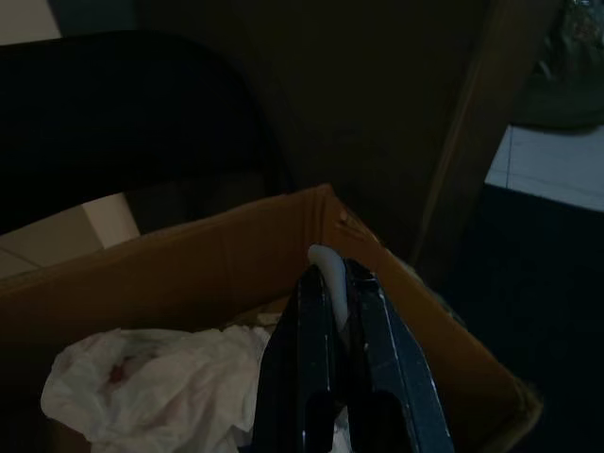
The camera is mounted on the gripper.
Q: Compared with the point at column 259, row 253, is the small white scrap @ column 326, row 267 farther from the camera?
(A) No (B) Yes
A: (A)
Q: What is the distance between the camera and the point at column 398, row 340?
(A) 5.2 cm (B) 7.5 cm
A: (B)
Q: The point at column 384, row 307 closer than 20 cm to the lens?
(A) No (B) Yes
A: (B)
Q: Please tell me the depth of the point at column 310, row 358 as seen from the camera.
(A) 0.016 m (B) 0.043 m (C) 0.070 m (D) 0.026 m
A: (C)
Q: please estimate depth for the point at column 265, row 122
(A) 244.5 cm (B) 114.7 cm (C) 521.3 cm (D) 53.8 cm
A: (D)
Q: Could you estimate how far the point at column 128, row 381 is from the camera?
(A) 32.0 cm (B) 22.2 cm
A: (A)
